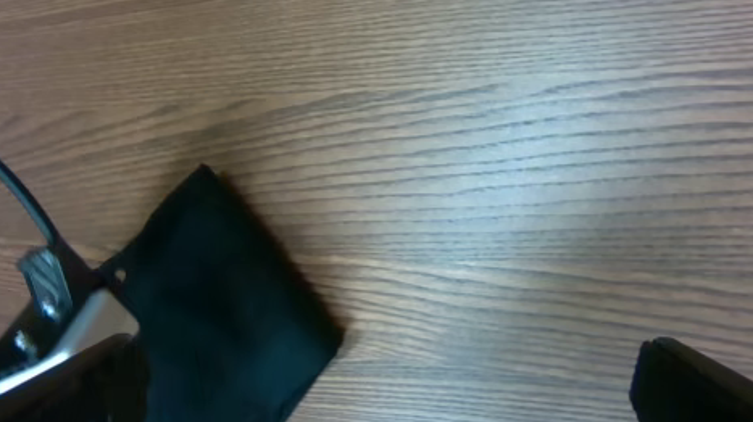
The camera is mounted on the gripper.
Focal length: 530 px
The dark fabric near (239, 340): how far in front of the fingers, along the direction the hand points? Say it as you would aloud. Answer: Two hundred twenty-four millimetres
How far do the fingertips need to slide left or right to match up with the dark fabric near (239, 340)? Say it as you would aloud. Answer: Left one hundred twelve millimetres
